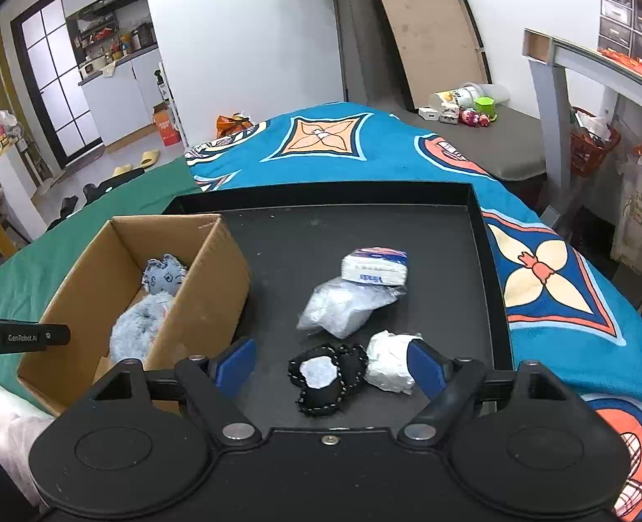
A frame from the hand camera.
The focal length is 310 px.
The distance from the camera to the spot at pixel <429, 143> comes out to 17.4 inches.
The spot at pixel <341, 192> lies at roughly 13.7 inches from the camera.
Relative to the camera, the spot at pixel <446, 302> sits at a depth of 9.9 inches.
Looking through the camera, the spot at pixel <189, 275> is about 7.5 inches away.
The spot at pixel <291, 227> lies at roughly 13.7 inches from the camera.
The estimated depth of the spot at pixel <369, 397> from the camera is 8.2 inches.
